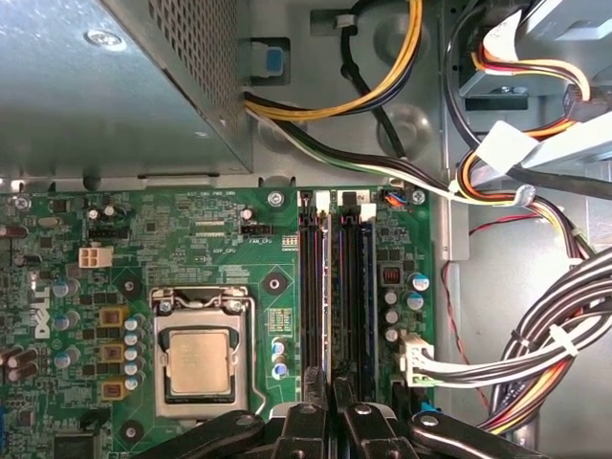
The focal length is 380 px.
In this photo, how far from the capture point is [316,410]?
107mm

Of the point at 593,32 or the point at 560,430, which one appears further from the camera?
the point at 560,430

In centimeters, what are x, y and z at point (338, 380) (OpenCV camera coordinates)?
(1.2, 5.2, 13.4)

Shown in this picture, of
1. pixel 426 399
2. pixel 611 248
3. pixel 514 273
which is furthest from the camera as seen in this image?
pixel 514 273

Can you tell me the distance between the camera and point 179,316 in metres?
0.190

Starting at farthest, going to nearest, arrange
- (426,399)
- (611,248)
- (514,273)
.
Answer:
1. (514,273)
2. (426,399)
3. (611,248)

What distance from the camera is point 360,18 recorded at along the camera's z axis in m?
0.207

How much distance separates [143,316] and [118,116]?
0.117 m

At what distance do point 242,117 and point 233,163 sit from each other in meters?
0.022

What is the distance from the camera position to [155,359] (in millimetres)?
188

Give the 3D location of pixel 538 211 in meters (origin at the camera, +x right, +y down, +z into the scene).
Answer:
(0.105, -0.010, 0.169)

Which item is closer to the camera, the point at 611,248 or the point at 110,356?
the point at 611,248

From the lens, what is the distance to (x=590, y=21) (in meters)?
0.131

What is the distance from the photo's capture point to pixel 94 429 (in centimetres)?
19.2

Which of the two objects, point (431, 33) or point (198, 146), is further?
point (431, 33)

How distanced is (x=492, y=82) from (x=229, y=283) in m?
0.163

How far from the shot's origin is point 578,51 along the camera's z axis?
15.1cm

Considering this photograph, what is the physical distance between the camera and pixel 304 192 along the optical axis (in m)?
0.193

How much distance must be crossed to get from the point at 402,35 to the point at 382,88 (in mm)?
78

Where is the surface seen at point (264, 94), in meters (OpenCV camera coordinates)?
(-0.022, -0.077, 0.207)

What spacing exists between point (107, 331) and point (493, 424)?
18.1 cm

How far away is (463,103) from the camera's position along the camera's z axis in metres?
0.199

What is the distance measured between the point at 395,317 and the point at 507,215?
8.7 cm
